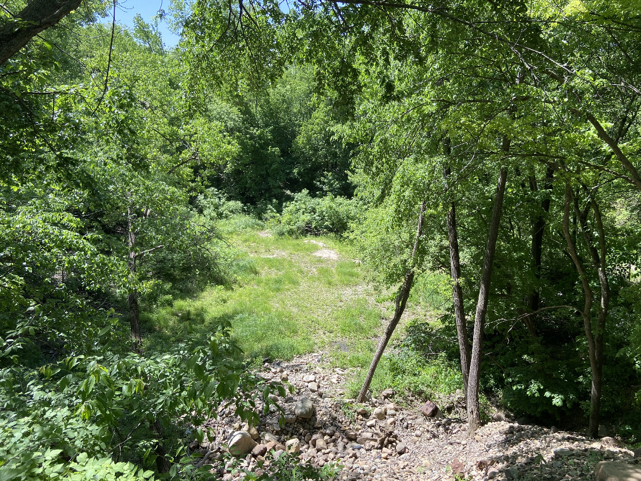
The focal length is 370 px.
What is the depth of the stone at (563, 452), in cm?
457.0
